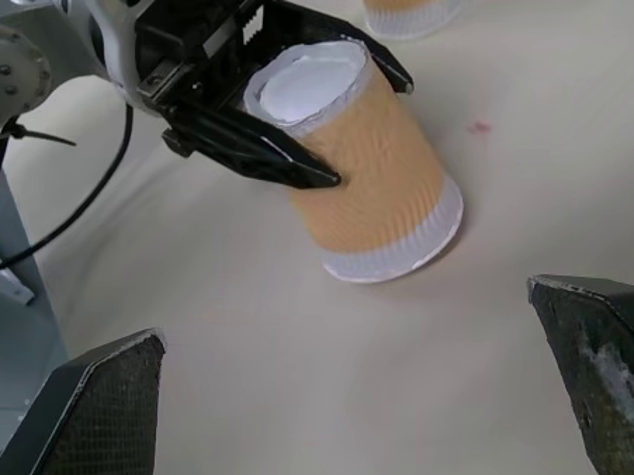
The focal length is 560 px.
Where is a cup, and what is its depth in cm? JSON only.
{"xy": [383, 181], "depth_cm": 23.4}
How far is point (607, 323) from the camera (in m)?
0.075
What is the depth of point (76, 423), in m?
0.069
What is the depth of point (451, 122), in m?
0.306
